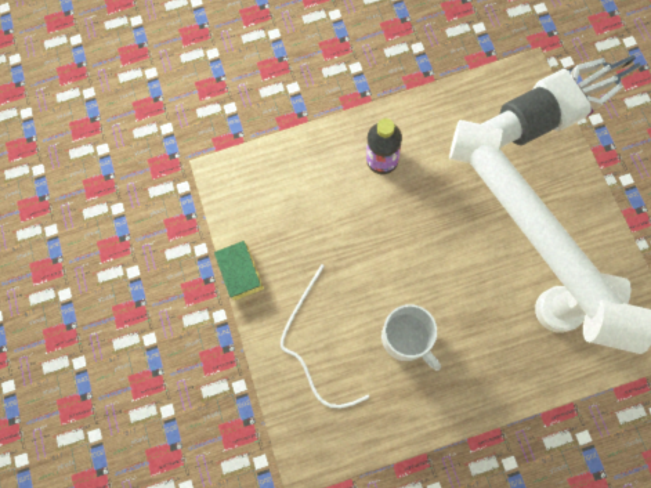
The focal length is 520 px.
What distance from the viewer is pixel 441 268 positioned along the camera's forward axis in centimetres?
98.8

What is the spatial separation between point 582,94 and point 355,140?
0.419 m

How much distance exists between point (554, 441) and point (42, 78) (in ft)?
7.302

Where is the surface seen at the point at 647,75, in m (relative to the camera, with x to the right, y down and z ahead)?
(1.157, -0.605, 1.901)

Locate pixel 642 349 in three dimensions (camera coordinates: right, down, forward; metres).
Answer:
(0.413, 0.137, 0.670)

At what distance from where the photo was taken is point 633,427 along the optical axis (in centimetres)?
156.9

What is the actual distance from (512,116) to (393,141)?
210mm

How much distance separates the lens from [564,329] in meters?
0.910

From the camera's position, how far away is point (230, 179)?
106.8 centimetres

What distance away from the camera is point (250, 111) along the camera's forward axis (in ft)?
6.434

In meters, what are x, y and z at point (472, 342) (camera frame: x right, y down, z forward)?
(0.268, 0.180, 0.946)

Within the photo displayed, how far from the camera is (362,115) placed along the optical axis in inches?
42.89

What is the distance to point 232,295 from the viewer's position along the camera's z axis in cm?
96.2

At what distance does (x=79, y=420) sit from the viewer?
1.683 meters

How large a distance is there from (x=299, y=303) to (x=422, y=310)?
236 mm

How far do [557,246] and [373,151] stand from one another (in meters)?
0.378

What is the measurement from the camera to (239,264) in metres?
0.978

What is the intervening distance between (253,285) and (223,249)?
0.301 ft
